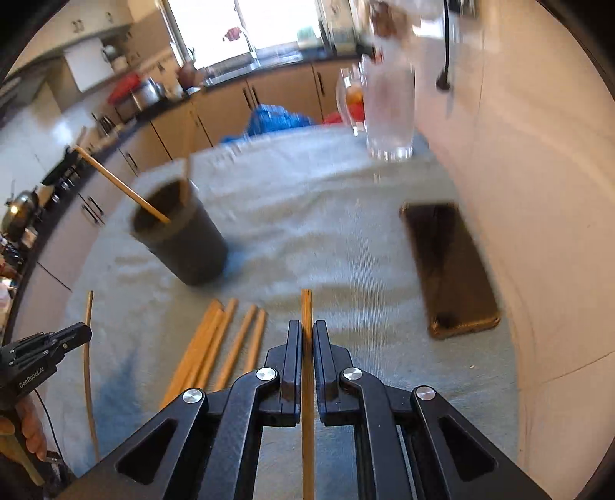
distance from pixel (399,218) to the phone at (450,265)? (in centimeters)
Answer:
8.6
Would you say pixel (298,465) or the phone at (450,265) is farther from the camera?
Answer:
phone at (450,265)
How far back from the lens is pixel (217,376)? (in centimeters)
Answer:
19.5
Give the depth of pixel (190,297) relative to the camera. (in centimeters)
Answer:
25.3
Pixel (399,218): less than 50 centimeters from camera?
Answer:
Yes.
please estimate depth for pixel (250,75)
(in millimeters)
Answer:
955
